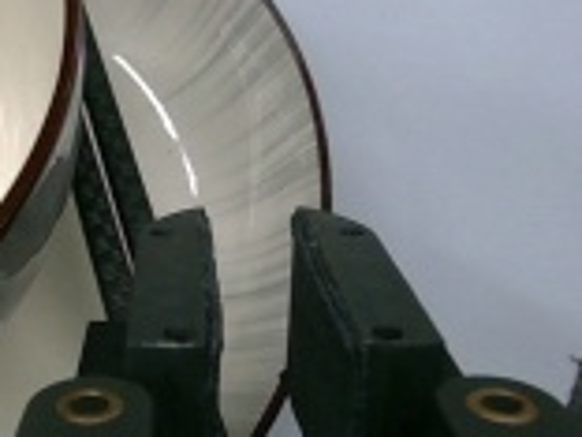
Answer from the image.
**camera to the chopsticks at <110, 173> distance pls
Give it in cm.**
around 14.0 centimeters

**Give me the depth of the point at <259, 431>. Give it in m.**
around 0.111 meters

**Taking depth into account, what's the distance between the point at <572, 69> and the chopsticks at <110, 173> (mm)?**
around 119 millimeters

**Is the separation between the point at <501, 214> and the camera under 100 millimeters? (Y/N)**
N

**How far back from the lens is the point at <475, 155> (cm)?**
around 18.6 centimeters

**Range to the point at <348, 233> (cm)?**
around 9.9 centimeters

